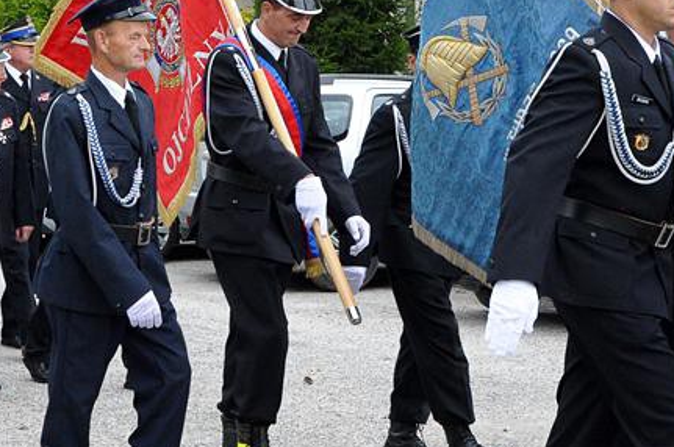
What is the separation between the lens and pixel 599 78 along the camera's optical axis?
4.96m

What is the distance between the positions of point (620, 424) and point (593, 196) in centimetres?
68

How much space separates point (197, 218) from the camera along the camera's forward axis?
7.04 meters

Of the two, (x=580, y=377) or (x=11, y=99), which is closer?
(x=580, y=377)

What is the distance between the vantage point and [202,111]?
22.6 ft

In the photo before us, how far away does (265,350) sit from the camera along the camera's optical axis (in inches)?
266

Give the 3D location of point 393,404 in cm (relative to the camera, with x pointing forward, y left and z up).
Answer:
(755, -25, -80)

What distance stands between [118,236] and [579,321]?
6.08 feet

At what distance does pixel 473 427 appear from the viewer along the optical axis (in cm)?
831

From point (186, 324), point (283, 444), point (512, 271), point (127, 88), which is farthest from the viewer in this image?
point (186, 324)

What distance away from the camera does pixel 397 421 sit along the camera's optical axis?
756cm

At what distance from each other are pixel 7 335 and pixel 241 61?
4532 mm

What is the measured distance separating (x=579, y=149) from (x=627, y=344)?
57cm

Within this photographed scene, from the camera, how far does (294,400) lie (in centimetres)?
890

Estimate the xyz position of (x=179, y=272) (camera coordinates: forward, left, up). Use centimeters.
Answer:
(1511, 140, -44)

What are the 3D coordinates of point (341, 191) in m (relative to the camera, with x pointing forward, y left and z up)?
(6.88, -0.02, 0.13)

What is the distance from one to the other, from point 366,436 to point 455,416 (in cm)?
96

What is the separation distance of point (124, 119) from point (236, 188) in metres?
0.76

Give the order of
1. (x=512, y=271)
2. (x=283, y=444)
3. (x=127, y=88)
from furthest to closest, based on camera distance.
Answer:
(x=283, y=444) > (x=127, y=88) > (x=512, y=271)

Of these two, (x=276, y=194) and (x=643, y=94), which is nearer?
(x=643, y=94)

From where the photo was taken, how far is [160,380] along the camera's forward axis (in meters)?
6.04

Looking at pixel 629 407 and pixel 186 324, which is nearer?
pixel 629 407

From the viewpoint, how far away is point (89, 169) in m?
6.00
